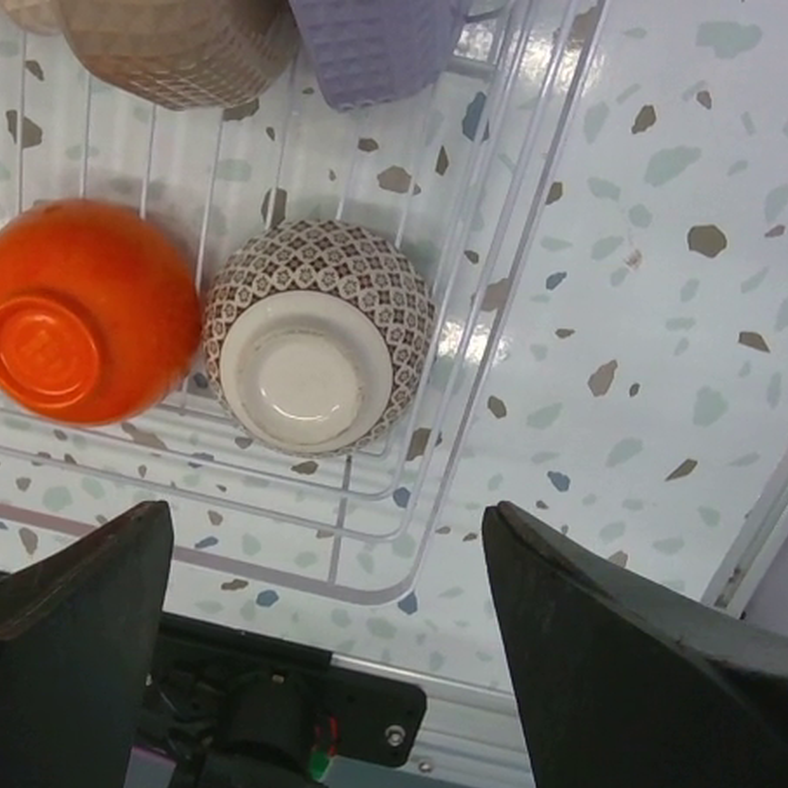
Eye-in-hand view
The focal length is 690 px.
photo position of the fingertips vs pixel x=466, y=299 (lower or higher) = lower
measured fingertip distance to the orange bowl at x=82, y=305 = 187 mm
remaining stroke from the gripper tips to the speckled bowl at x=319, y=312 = 131 mm
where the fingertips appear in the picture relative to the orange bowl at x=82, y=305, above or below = below
